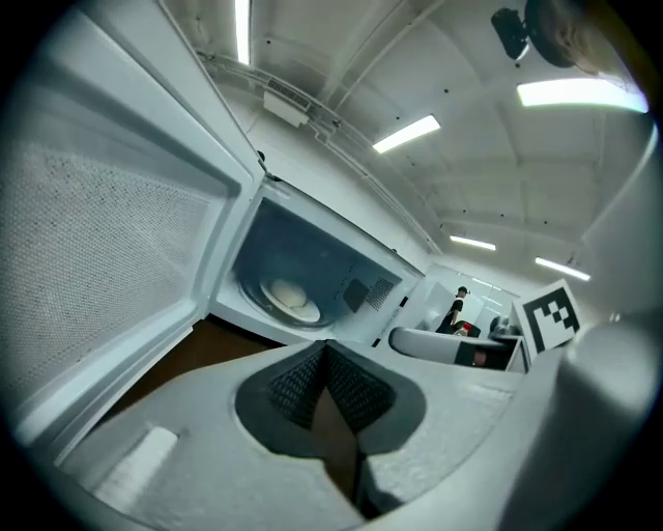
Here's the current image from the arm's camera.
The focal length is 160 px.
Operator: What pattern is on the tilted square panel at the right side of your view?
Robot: blocky black-and-white squares
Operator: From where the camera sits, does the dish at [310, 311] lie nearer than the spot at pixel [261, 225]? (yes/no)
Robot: Yes.
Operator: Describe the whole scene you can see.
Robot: You are in front of an open white microwave, with its door swung out to the left and a pale, rounded item on a plate inside. Your gripper is in the foreground. Behind is a bright white room with long ceiling lights and a person in dark clothing in the distance.
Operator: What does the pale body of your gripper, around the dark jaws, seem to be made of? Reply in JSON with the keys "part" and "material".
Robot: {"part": "gripper body", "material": "plastic"}
